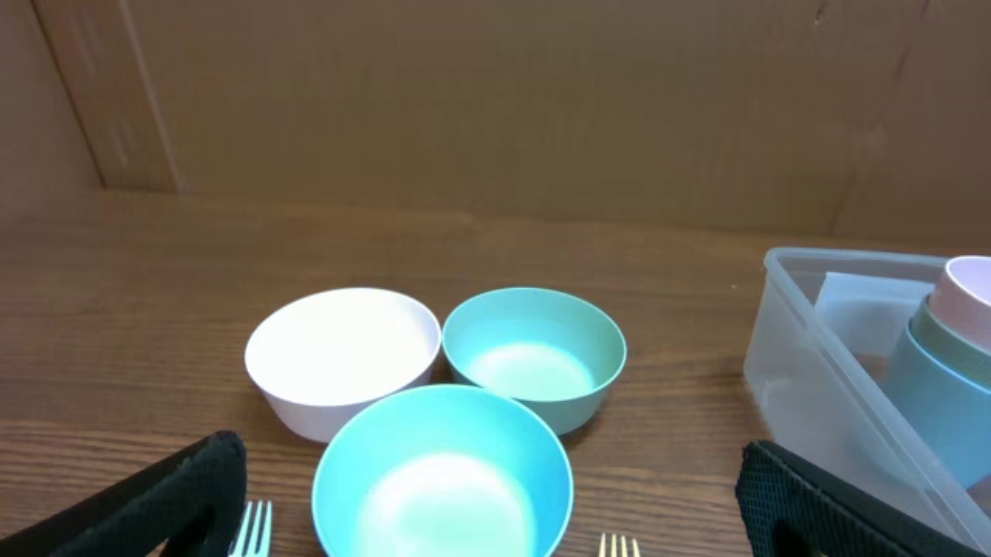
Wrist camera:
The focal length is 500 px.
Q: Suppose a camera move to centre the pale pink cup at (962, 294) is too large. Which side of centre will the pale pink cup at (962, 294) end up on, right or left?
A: Left.
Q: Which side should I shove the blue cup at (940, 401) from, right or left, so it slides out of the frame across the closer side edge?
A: Left.
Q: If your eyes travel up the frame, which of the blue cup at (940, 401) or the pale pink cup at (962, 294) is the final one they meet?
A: The pale pink cup.
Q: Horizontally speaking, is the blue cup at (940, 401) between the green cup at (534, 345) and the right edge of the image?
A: Yes.
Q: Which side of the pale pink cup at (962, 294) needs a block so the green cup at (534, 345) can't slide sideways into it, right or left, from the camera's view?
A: Left.
